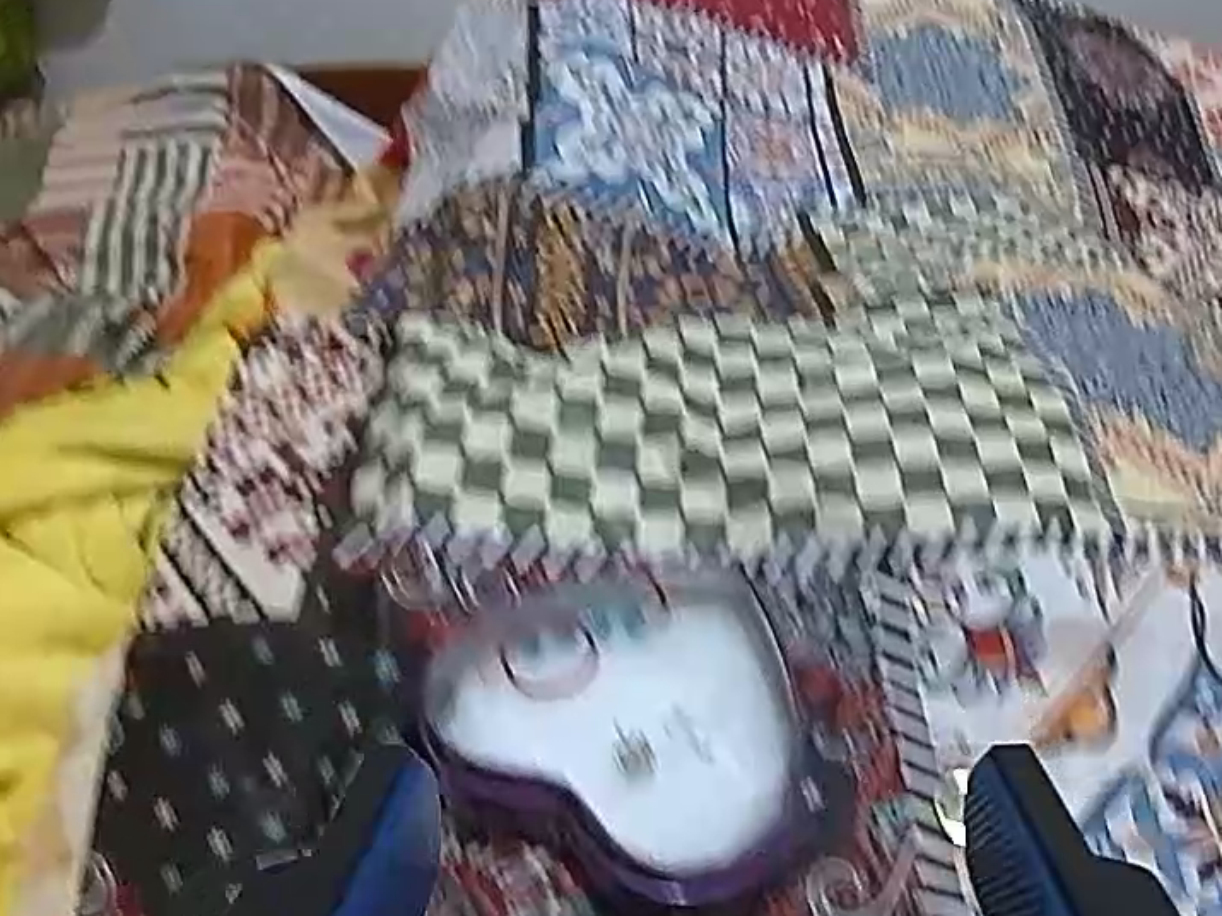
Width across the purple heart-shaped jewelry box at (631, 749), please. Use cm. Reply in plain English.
That'd be about 8.9 cm.

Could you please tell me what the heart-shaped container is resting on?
The heart-shaped container is resting on a patchwork fabric.

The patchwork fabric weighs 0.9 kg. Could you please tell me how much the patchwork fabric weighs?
The patchwork fabric weighs 0.9 kg.

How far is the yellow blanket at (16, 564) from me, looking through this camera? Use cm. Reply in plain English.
About 35.0 cm.

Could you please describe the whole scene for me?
A colourful patchwork cloth with many patterns, including a green checkered section, fills most of the view. A purple heart-shaped container with a white interior lies on it between two dark gripper fingers, and bright yellow fabric is bunched at the left. The picture is somewhat blurry.

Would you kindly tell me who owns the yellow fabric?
I can't tell from the photo.

